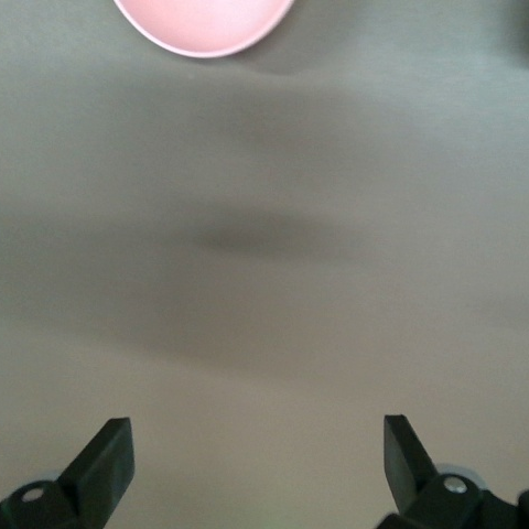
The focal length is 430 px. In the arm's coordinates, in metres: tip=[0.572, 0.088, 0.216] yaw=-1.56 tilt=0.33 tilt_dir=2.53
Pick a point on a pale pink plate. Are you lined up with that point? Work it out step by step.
Pale pink plate: pixel (193, 28)
Spot straight below the gripper: (323, 241)
Error right in the picture: about -0.093 m
Error up in the picture: about 0.162 m
Picture right, in the arm's axes = (cos(yaw), sin(yaw)) = (cos(-1.56), sin(-1.56)) = (0.011, -1.000)
Picture up, in the arm's axes = (-sin(yaw), cos(yaw)) = (1.000, 0.011)
Move = error right * picture right + error up * picture up = -0.093 * (0.011, -1.000) + 0.162 * (1.000, 0.011) = (0.161, 0.095) m
Goal = tip + move = (0.572, 0.088) + (0.161, 0.095) = (0.733, 0.183) m
Distance to move = sqrt(0.161^2 + 0.095^2) = 0.187 m
Lined up (within 0.02 m)? 0.187 >= 0.02, so no
